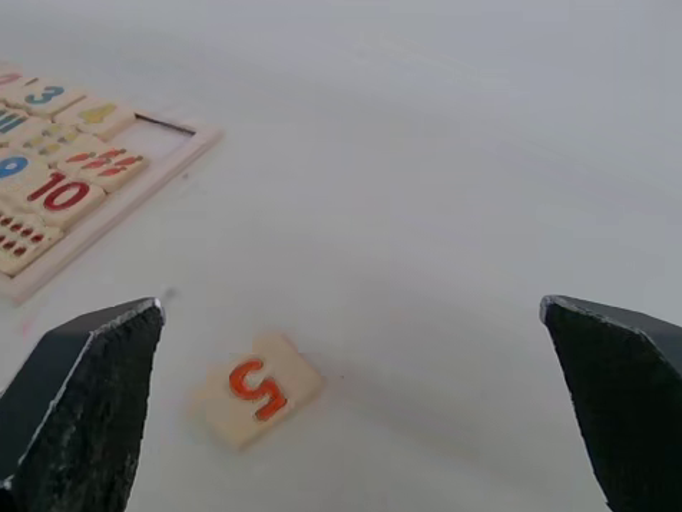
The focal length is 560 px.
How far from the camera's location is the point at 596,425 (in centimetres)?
8.7

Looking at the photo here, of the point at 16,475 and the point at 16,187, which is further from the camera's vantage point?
the point at 16,187

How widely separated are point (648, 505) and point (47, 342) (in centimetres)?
8.1

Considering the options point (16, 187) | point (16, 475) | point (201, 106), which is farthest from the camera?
point (201, 106)

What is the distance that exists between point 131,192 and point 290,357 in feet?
0.38

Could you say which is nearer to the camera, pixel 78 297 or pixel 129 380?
pixel 129 380

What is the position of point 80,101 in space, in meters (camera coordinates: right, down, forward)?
(-0.141, -0.084, 0.297)

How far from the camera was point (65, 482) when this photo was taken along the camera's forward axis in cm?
6.0

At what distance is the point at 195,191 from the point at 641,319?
0.20 m

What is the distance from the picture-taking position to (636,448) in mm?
76

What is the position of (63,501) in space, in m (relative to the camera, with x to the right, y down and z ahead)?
(-0.031, 0.028, 0.060)

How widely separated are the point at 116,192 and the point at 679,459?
0.748 feet

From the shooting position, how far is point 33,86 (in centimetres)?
30.8

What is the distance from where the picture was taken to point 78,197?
236 mm

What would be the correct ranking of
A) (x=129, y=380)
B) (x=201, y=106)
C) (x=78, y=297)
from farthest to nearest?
(x=201, y=106), (x=78, y=297), (x=129, y=380)

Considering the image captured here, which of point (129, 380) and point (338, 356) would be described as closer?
point (129, 380)

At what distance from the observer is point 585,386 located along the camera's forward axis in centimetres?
9.0

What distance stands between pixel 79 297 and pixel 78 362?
0.490 feet

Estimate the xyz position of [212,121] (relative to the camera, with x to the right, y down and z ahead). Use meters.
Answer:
(-0.066, -0.070, 0.289)

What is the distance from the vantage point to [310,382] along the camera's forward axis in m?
0.17

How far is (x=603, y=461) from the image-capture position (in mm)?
85

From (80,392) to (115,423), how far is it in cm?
1.2

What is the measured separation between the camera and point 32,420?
0.06 m
